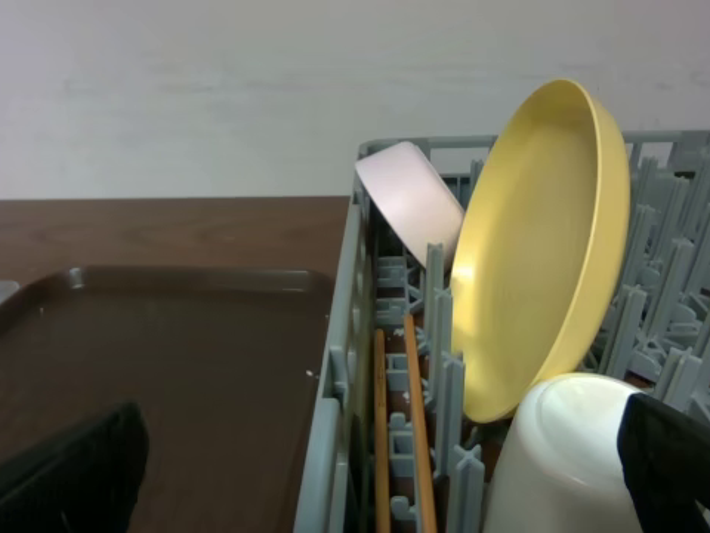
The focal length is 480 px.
Q1. Pixel x=176, y=256 is how far from the camera?
A1. The camera is 50.6 cm from pixel x=176, y=256.

Q2. Depth reading at the plate at x=540, y=243?
A2. I'd estimate 29.1 cm.

Q3. How far back from the lens is pixel x=71, y=135?
A3. Its depth is about 61.1 cm.

